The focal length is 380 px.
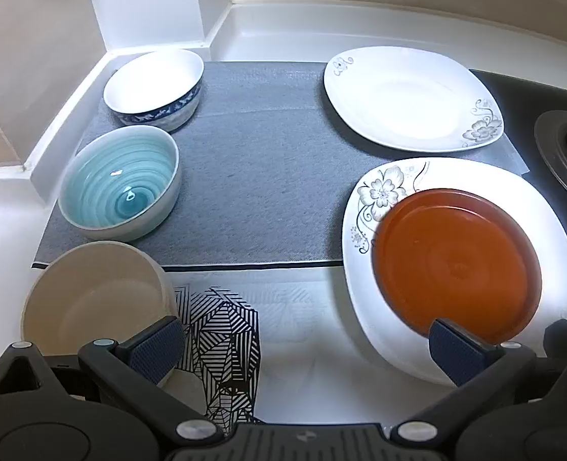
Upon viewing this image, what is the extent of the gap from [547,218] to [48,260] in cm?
47.4

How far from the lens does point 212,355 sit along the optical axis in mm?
265

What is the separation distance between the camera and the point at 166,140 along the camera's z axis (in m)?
0.331

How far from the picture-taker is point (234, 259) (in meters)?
0.315

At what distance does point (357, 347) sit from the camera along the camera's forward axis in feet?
0.870

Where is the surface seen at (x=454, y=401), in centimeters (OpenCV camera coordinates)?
(3.5, 3.5, 6.6)

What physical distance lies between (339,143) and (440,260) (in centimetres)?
16.5

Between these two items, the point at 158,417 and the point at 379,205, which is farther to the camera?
the point at 379,205

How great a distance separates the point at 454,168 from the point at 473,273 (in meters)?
0.105

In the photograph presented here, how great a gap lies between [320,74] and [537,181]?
0.293m

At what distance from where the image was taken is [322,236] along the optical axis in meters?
0.324

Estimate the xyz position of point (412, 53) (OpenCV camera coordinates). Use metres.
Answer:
(0.169, -0.238, 0.445)

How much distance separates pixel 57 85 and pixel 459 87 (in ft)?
1.619

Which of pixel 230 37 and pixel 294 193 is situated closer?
pixel 294 193

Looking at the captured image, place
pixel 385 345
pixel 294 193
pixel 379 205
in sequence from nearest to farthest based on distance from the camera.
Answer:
pixel 385 345 → pixel 379 205 → pixel 294 193

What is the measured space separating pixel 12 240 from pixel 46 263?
0.078 metres

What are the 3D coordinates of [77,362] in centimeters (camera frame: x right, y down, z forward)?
(-5.7, 3.6, 8.7)

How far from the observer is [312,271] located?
0.305 metres

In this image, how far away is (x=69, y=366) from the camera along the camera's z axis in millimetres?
85

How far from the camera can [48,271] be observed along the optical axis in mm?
250

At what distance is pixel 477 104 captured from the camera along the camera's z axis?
1.318 ft

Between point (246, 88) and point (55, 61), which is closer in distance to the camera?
point (55, 61)

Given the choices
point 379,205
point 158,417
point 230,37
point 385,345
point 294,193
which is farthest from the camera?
point 230,37
